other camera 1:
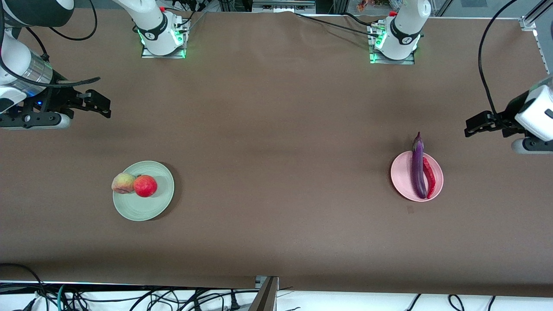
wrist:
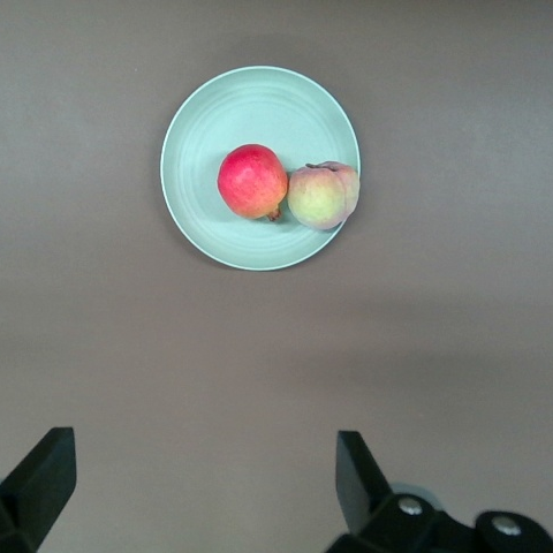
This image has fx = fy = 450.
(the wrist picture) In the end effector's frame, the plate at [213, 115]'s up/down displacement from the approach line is 0.204 metres up.
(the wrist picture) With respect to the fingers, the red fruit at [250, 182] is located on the right.
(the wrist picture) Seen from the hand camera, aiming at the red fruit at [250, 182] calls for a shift up.
